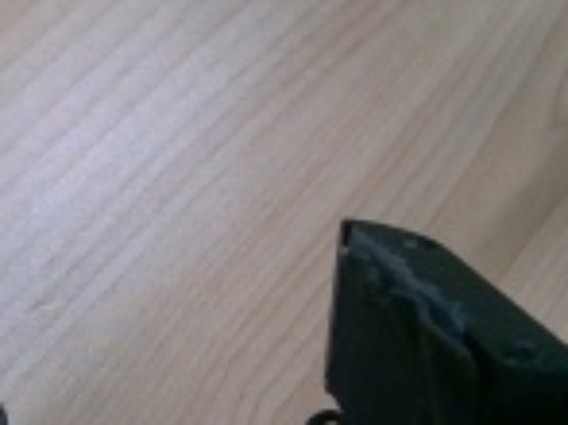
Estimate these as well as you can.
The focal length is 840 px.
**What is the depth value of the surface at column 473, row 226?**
The surface at column 473, row 226 sits about 0.203 m away.

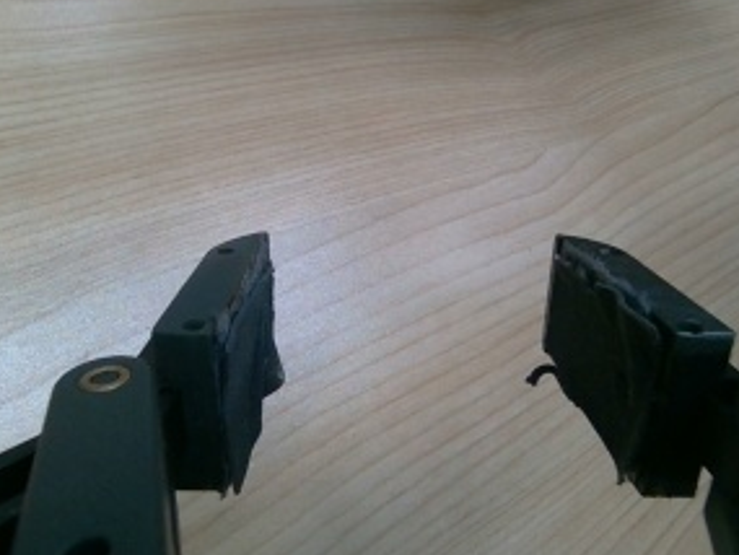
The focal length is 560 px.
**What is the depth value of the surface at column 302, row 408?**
The surface at column 302, row 408 sits about 0.140 m away.

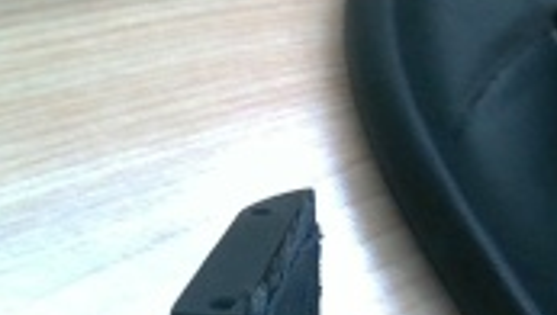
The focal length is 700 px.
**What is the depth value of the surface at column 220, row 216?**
The surface at column 220, row 216 sits about 0.162 m away.

